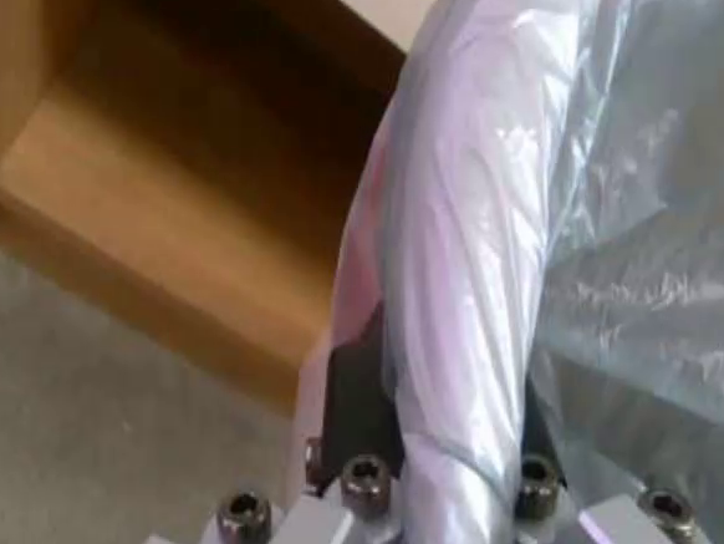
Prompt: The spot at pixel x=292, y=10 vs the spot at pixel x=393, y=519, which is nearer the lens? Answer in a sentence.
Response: It's the spot at pixel x=393, y=519.

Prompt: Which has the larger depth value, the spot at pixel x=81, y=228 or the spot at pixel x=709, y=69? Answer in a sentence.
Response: That's the spot at pixel x=81, y=228.

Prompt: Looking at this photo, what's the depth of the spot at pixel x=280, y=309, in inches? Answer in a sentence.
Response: It's 18.2in away.

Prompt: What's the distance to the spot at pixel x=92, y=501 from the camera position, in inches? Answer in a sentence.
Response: The camera is 15.6in from the spot at pixel x=92, y=501.

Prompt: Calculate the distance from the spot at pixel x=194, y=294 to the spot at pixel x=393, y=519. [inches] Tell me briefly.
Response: approx 13.9in

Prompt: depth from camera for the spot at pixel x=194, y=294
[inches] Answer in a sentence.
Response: That's 16.9in.

